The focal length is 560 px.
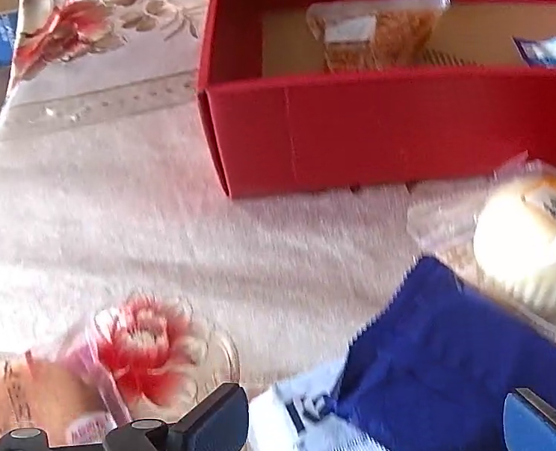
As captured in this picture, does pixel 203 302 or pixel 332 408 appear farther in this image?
pixel 203 302

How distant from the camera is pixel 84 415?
0.189 m

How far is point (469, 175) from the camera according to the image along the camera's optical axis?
267 mm

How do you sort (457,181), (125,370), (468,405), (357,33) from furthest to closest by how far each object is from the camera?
(357,33) → (457,181) → (125,370) → (468,405)

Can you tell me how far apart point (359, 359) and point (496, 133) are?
13.0 cm

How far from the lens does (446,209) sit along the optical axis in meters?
0.258

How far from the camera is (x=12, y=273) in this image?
10.25 inches

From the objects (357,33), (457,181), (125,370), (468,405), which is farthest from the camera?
(357,33)

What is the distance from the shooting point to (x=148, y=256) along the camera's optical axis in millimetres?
257

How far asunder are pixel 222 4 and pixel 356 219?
0.428 feet

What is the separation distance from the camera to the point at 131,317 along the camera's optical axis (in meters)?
0.238

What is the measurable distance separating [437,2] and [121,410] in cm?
27.8

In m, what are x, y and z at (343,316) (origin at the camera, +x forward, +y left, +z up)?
(0.229, -0.027, -0.038)

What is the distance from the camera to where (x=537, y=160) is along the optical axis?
25.8 cm

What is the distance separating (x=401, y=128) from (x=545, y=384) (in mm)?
126

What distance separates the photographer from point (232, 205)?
0.889 feet

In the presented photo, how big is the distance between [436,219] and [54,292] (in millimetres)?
184

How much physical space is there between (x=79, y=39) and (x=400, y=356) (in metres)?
0.335

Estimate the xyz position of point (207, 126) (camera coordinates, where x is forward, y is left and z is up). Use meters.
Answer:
(0.239, 0.031, 0.043)

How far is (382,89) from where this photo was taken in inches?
8.80

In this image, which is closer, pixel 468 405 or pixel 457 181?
pixel 468 405

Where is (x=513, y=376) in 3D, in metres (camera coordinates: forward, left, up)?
(0.179, -0.082, -0.053)

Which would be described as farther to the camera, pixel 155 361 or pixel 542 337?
pixel 155 361
